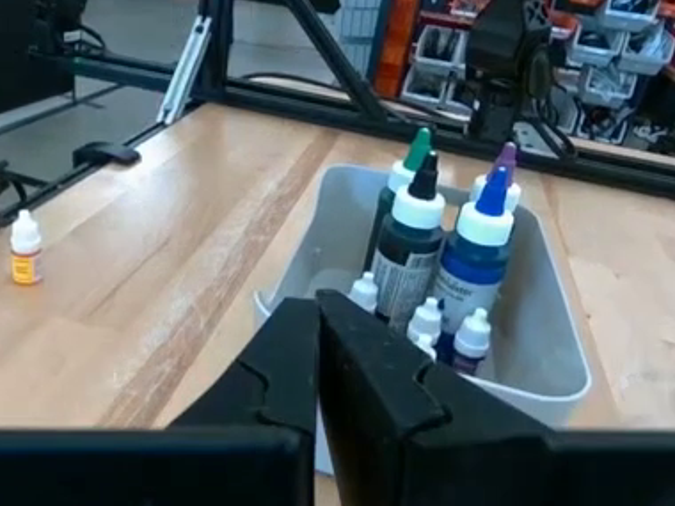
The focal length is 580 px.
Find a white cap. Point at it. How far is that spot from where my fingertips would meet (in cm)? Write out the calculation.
Where the fingertips would meet: at (314, 311), depth ~ 10.9 cm
White cap: at (475, 334), depth ~ 30.4 cm
Ahead = object depth - fingertip depth = 30.4 - 10.9 = 19.5 cm
Right of the fingertips ~ 10.4 cm
Down from the fingertips ~ 4.6 cm
Total distance = sqrt(ahead**2 + right**2 + down**2) = sqrt(19.5**2 + 10.4**2 + 4.6**2) = 22.6 cm
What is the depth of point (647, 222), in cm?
56.6
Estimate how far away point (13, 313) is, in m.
0.339
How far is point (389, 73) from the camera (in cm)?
252.3
